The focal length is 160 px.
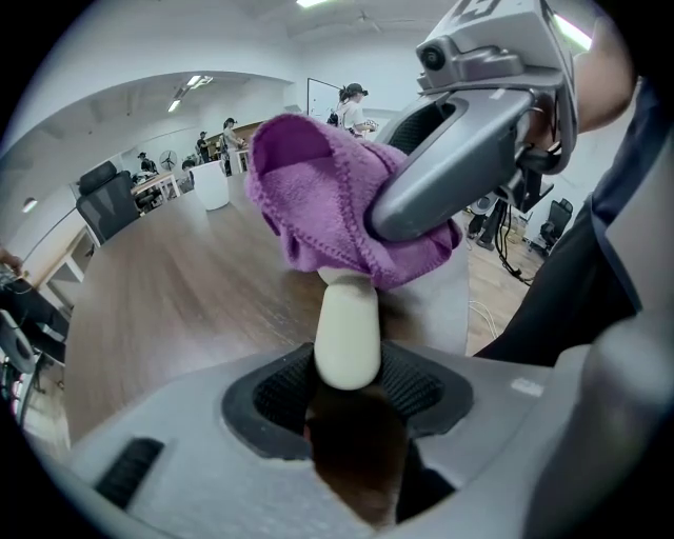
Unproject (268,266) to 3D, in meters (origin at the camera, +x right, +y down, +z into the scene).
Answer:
(-0.082, 0.001, 0.166)

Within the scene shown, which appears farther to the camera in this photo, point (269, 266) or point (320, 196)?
point (269, 266)

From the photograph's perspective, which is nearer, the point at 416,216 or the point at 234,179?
the point at 416,216

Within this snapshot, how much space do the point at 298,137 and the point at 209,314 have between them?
156mm

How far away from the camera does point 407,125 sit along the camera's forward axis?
0.098 metres

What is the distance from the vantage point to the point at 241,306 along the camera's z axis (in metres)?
0.127

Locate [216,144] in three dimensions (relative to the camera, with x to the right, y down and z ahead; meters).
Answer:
(-3.417, -3.289, 2.990)

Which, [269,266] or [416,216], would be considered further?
[269,266]

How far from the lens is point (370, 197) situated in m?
0.082

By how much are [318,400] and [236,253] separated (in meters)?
0.184

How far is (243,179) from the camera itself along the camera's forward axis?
462 millimetres

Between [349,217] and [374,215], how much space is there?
0.049 feet

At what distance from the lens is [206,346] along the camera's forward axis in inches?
3.79

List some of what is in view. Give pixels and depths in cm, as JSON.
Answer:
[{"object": "cloth", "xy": [338, 200], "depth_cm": 7.6}]

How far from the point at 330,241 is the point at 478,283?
1633 millimetres

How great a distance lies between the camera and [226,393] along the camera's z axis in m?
0.032

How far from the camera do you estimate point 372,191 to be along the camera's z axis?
0.081 m

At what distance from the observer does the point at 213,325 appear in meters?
0.110
